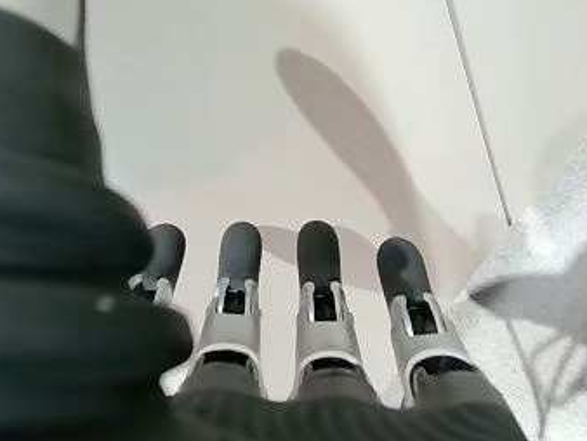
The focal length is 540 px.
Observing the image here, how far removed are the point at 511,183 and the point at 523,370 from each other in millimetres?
210

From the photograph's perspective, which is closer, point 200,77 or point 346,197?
point 200,77

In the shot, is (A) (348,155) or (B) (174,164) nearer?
(B) (174,164)

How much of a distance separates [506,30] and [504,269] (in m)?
0.36

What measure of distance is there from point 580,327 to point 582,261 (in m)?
0.07

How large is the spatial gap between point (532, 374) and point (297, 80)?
18.99 inches

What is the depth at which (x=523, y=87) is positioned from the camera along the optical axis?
385mm

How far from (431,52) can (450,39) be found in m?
0.01

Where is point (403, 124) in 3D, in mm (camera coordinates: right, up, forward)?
(61, 54, 299)

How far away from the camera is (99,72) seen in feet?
0.51

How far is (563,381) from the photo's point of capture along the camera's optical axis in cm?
58.1

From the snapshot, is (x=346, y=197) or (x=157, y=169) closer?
(x=157, y=169)

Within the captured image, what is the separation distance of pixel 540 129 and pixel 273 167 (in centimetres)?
30.9

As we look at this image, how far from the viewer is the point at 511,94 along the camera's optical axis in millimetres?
376

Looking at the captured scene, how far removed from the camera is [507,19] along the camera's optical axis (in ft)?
1.02

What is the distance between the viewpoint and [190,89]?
0.18 metres

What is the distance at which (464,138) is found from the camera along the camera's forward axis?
366 millimetres

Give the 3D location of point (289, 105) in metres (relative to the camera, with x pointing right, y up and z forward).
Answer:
(-0.001, 0.049, 0.224)

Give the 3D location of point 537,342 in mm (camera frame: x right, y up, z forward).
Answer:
(242, -116, 595)

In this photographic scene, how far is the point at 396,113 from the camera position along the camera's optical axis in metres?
0.29

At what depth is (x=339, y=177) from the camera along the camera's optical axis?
28.7 centimetres
